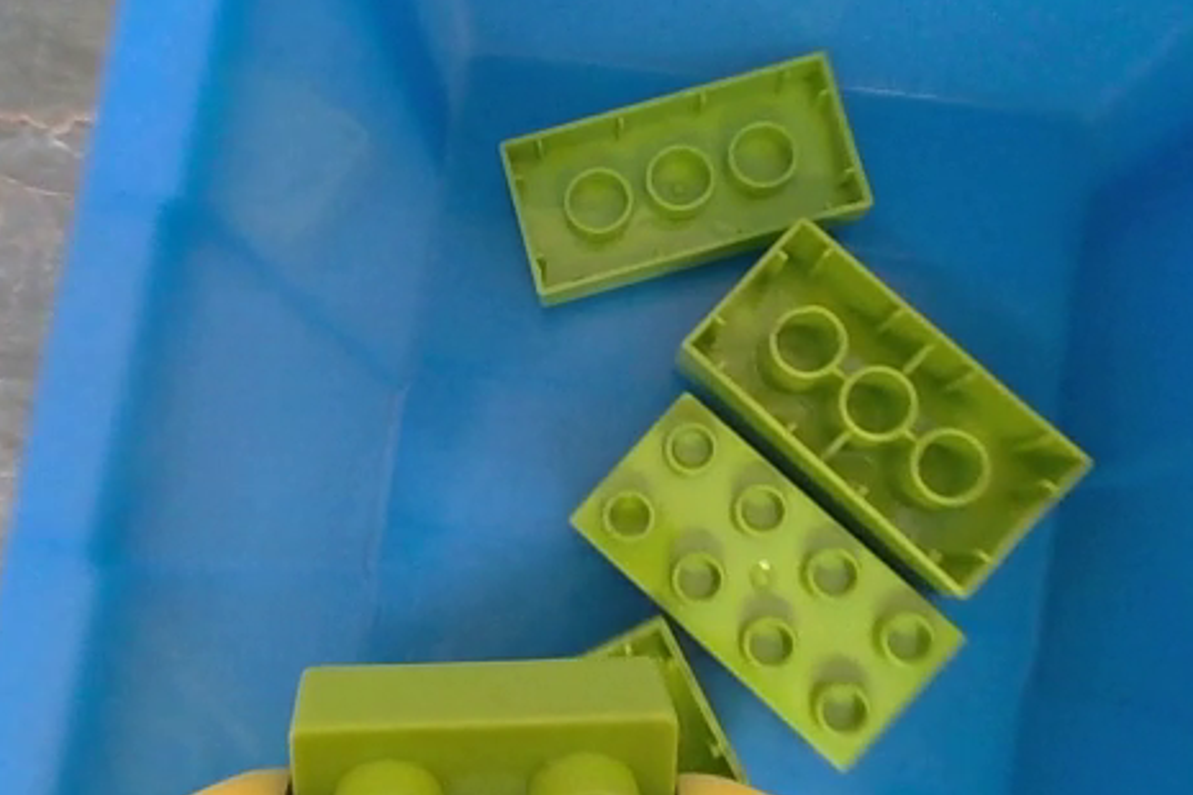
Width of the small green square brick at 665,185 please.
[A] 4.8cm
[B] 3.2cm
B
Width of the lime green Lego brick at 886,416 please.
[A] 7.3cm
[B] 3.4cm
B
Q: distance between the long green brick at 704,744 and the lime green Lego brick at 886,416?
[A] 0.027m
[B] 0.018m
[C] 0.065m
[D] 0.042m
C
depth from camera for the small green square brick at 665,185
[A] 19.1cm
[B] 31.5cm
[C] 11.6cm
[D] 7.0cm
A
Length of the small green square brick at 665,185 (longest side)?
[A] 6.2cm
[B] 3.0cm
A
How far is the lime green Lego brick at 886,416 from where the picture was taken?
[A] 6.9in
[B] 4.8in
A
